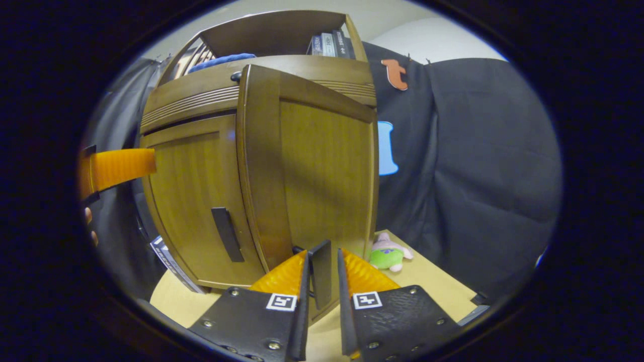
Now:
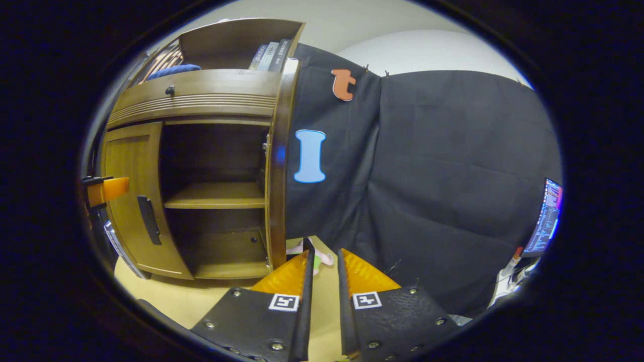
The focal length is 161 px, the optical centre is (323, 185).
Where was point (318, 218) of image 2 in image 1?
[391, 211]
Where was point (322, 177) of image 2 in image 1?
[395, 168]
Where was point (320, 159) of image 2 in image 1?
[391, 150]
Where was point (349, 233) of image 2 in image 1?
[418, 224]
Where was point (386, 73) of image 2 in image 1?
[428, 61]
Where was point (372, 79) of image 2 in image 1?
[417, 68]
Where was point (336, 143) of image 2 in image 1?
[403, 132]
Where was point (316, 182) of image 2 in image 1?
[390, 174]
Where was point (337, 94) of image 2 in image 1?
[393, 84]
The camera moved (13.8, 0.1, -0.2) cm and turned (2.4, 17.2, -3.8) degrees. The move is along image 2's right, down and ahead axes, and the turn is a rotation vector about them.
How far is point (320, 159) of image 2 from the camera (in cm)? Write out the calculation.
Match in image 1: (391, 150)
Lens distortion: too large to triangulate
Depth by eye ≈ 84.5 cm
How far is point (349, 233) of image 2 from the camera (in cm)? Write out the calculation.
Match in image 1: (418, 224)
Lens distortion: too large to triangulate
Depth by eye ≈ 107.7 cm
